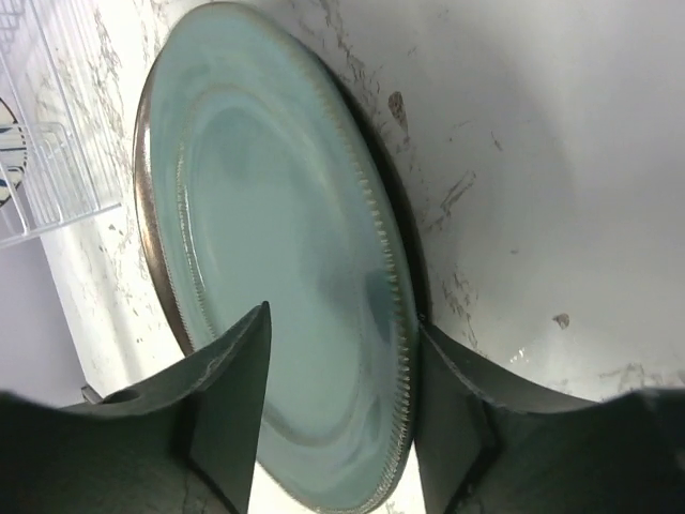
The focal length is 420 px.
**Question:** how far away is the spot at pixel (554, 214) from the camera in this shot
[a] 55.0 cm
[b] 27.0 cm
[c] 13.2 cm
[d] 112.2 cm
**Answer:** c

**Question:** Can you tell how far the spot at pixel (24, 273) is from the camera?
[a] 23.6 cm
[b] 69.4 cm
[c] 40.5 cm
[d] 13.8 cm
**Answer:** b

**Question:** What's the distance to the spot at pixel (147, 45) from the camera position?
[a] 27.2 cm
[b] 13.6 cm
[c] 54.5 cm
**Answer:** a

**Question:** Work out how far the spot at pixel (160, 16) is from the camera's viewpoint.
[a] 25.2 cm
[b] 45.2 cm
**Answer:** a

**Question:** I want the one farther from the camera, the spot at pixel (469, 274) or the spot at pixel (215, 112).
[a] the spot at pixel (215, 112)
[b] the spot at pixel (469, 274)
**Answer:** a

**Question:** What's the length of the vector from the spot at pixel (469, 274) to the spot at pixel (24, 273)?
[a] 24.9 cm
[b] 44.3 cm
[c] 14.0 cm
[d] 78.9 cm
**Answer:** d

